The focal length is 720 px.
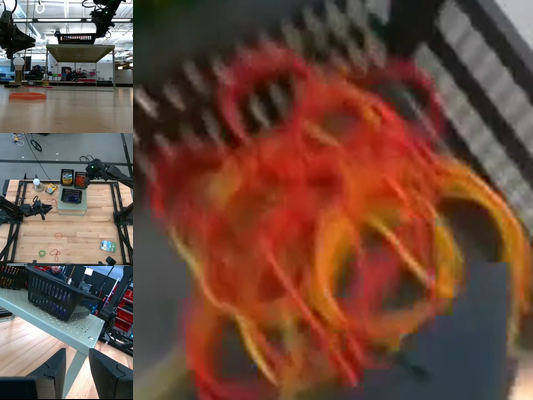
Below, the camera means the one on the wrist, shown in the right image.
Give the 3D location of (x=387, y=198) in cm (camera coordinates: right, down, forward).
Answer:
(1.7, 0.0, 21.6)

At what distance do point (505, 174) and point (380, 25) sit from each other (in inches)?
2.28

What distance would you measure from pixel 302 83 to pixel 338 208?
0.04 metres

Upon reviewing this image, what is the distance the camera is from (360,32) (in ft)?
0.69

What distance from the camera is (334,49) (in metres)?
0.21

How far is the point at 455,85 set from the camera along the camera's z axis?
213 mm

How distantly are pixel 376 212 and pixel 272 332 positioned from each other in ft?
0.14

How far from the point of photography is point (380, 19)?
0.21 meters

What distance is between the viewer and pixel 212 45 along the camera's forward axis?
0.606 feet

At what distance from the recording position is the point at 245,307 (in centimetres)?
20.8

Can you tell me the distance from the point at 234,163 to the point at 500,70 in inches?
3.12

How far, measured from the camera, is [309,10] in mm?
194

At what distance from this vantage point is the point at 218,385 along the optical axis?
0.666 feet

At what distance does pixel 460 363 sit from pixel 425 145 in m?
0.15

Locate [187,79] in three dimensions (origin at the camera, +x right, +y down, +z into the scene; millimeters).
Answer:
(-34, -30, 188)

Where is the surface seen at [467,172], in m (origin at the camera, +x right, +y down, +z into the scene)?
(0.041, -0.008, 0.217)

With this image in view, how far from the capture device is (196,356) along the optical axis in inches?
8.02

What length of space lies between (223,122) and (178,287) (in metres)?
0.05

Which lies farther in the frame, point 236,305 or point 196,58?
point 236,305

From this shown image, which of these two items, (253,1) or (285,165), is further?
(285,165)
